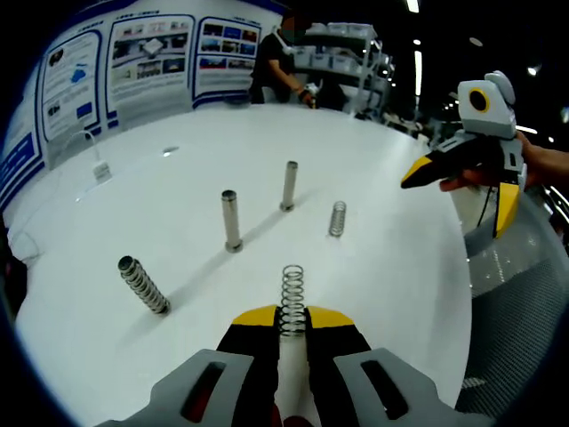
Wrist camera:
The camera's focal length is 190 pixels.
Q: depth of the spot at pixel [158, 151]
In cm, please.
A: 33.9
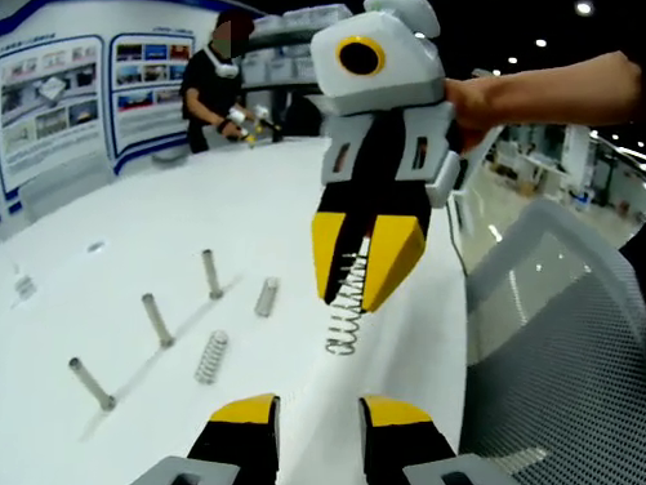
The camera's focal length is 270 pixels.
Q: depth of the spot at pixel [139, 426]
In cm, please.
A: 13.8
